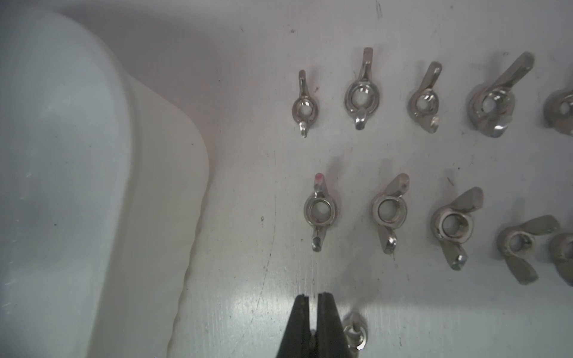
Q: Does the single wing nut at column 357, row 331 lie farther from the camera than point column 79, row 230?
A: No.
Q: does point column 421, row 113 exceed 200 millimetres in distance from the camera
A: No.
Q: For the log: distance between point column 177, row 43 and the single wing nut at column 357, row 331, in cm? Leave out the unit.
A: 20.8
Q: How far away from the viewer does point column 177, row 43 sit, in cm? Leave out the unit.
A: 13.7
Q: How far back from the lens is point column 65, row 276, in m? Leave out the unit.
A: 0.134
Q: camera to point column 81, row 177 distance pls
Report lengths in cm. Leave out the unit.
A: 13.9
